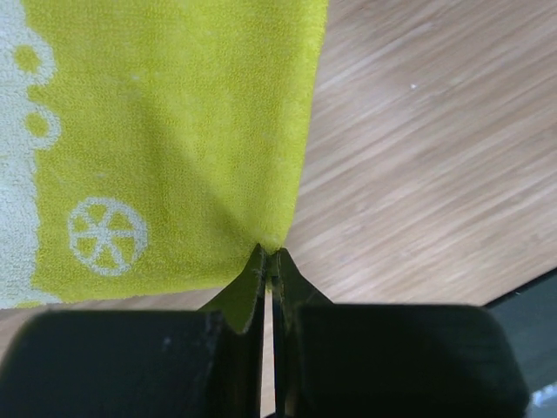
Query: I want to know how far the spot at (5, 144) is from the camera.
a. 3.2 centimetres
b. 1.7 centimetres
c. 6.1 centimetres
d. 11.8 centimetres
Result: d. 11.8 centimetres
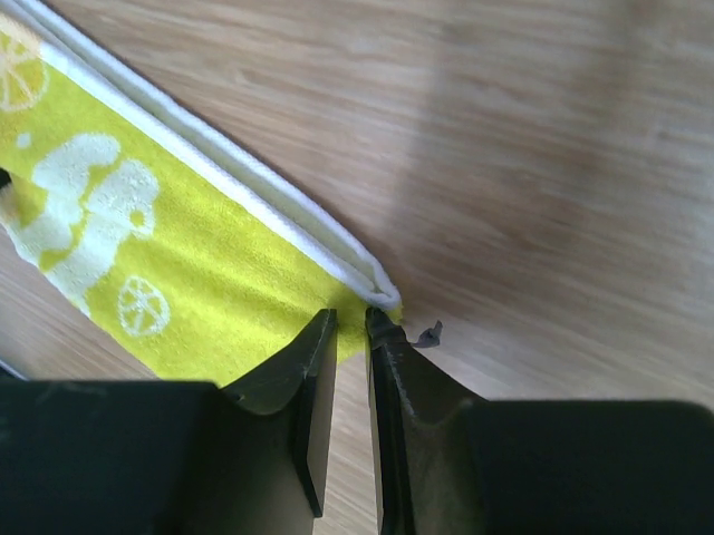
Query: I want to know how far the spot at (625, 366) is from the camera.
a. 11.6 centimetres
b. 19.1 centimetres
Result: a. 11.6 centimetres
